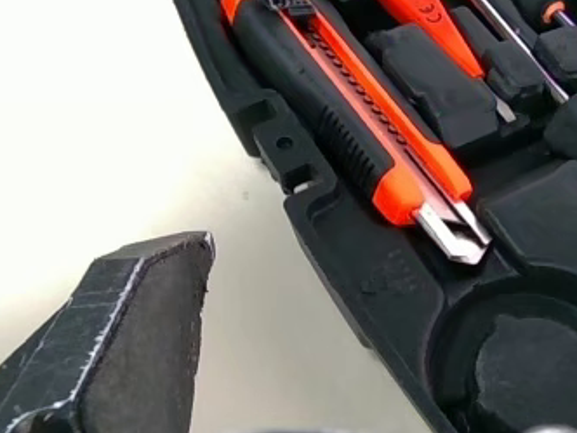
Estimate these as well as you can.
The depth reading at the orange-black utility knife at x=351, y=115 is 20.1 cm.
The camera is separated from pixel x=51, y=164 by 24.8 cm.
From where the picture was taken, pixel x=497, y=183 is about 20.4 cm away.
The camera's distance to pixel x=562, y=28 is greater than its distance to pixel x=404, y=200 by 3.5 cm.
